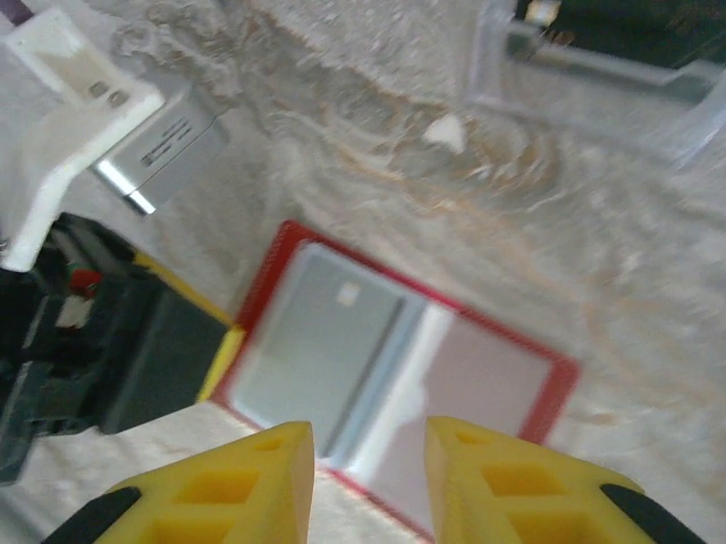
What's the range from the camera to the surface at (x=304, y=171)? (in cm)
The surface at (x=304, y=171) sits about 23.9 centimetres away.
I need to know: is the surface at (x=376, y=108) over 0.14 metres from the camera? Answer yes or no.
Yes.
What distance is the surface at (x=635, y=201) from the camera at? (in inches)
Its depth is about 7.8 inches.
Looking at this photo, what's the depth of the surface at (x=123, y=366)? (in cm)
15.7 centimetres from the camera.
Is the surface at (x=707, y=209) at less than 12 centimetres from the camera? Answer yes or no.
No.
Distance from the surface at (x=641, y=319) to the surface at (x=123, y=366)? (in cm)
Best guess: 21.1 centimetres.
